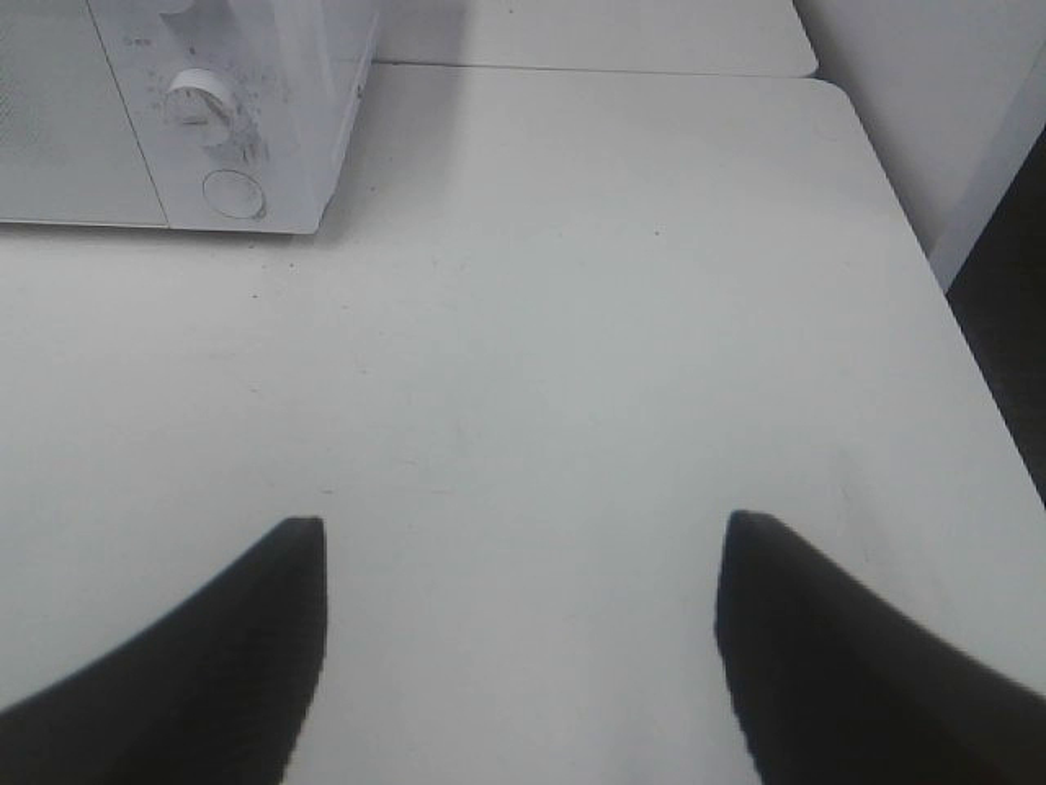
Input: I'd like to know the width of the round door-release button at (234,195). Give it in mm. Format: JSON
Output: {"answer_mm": 35}
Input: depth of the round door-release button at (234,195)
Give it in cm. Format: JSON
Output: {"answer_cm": 49.5}
